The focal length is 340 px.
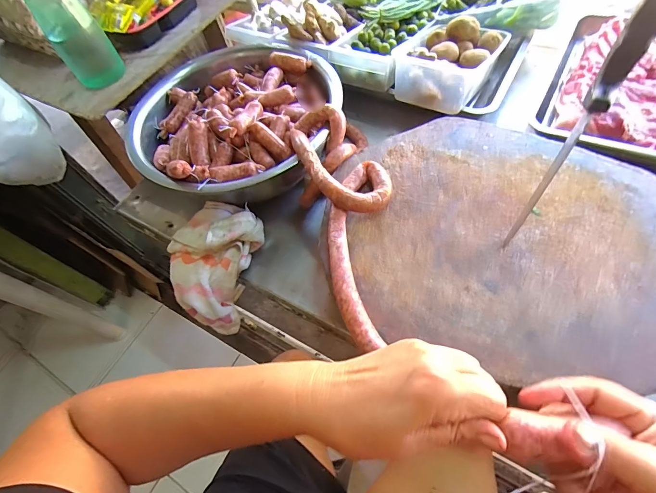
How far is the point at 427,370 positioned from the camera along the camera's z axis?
214mm

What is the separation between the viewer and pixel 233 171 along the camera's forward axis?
52.4 cm

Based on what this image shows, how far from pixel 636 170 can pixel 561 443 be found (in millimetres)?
439

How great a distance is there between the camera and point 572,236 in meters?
0.431

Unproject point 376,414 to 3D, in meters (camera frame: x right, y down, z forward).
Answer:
(0.030, 0.103, 0.211)

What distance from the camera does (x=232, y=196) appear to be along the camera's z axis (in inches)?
22.78

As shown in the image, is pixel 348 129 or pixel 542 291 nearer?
pixel 542 291

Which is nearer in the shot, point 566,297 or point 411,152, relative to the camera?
point 566,297

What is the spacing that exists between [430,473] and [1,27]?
1.160 meters

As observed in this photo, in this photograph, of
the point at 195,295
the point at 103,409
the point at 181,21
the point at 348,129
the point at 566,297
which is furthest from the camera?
the point at 181,21

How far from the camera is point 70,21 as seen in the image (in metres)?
0.587

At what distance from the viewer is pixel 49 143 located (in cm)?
67.6

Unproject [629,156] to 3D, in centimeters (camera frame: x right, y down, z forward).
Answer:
(48.2, -14.4, 55.0)

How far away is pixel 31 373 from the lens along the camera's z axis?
127.2 cm

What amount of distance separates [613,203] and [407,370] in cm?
41.3

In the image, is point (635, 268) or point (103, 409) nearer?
point (103, 409)

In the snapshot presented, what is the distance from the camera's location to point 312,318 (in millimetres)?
528

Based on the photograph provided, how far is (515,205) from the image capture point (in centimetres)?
46.0

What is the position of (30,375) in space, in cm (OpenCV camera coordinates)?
(-110.1, 47.5, 127.1)

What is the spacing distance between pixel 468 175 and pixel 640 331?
26.6cm

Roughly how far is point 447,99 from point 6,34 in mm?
920

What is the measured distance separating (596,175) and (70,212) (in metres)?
1.154

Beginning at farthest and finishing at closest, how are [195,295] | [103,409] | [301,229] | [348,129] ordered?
[348,129] → [301,229] → [195,295] → [103,409]
